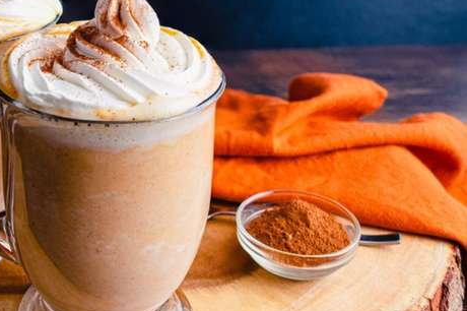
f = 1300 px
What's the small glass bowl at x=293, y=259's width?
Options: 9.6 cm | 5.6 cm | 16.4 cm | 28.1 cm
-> 5.6 cm
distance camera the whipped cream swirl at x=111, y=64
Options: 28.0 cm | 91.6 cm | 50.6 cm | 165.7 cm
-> 50.6 cm
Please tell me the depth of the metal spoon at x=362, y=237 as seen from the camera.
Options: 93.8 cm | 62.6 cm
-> 62.6 cm
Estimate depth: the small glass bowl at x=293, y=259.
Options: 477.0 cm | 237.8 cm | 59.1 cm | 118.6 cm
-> 59.1 cm
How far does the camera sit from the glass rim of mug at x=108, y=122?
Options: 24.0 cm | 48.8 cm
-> 48.8 cm
